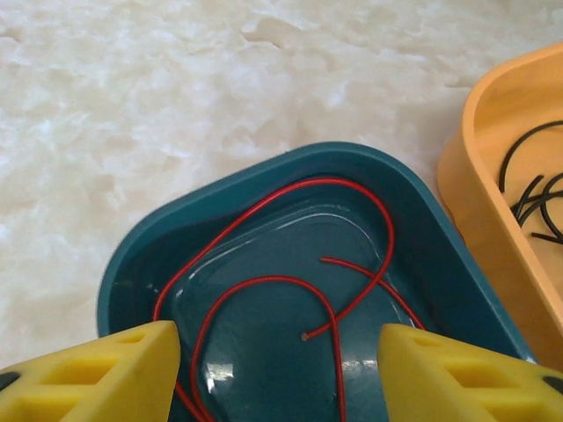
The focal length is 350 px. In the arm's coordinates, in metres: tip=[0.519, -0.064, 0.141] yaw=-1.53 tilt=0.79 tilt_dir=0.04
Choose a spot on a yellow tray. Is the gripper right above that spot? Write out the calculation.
Yellow tray: at (519, 97)
Where the gripper would land: (278, 336)
Gap right in the image ≈ 0.147 m
Gap up in the image ≈ 0.138 m
Image right, in the arm's axes = (cos(yaw), sin(yaw)) = (cos(-1.53), sin(-1.53)) = (0.041, -0.999)
Image up, in the arm's axes = (-sin(yaw), cos(yaw)) = (0.999, 0.041)
Move = gap right · image right + gap up · image up = 0.147 · (0.041, -0.999) + 0.138 · (0.999, 0.041) = (0.144, -0.141) m
New position = tip + move = (0.519, -0.064) + (0.144, -0.141) = (0.663, -0.205) m
Distance to move = √(0.144² + (-0.141)²) = 0.202 m
Lined up (within 0.02 m)? 0.202 ≥ 0.02, so no
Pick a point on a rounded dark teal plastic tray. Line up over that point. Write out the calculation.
Rounded dark teal plastic tray: at (260, 374)
Where the gripper would land: (278, 336)
Gap right in the image ≈ -0.010 m
Gap up in the image ≈ -0.021 m
Image right, in the arm's axes = (cos(yaw), sin(yaw)) = (cos(-1.53), sin(-1.53)) = (0.041, -0.999)
Image up, in the arm's axes = (-sin(yaw), cos(yaw)) = (0.999, 0.041)
Move = gap right · image right + gap up · image up = -0.010 · (0.041, -0.999) + (-0.021) · (0.999, 0.041) = (-0.021, 0.009) m
New position = tip + move = (0.519, -0.064) + (-0.021, 0.009) = (0.498, -0.055) m
Distance to move = √((-0.021)² + 0.009²) = 0.023 m
Lined up already (within 0.02 m)? 0.023 ≥ 0.02, so no
